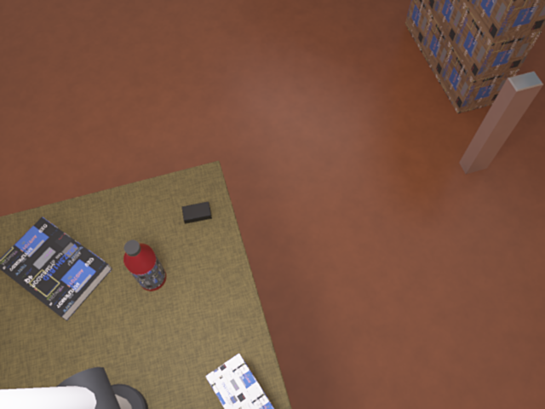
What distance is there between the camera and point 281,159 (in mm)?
2109

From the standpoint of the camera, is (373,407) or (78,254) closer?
(78,254)

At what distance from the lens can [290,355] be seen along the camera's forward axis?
173.6 centimetres

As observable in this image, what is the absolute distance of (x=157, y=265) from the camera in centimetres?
106.4

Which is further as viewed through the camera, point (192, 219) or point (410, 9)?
point (410, 9)

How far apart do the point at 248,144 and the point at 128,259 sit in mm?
1214

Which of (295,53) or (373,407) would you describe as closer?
(373,407)

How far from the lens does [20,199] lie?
6.704 feet

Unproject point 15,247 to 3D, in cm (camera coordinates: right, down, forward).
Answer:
(-58.6, 9.8, 115.1)

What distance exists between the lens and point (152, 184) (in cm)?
125.7

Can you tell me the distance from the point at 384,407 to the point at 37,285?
114.8 cm

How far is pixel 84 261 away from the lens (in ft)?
3.714

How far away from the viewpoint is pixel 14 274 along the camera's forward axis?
112.0 cm

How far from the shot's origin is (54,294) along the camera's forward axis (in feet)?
3.599

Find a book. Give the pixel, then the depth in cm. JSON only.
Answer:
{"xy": [54, 267], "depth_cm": 112.6}

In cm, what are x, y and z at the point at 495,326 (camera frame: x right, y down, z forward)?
(78.1, 42.9, 176.9)

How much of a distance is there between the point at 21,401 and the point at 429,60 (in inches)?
84.88

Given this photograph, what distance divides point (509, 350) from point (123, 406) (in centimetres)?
135.6
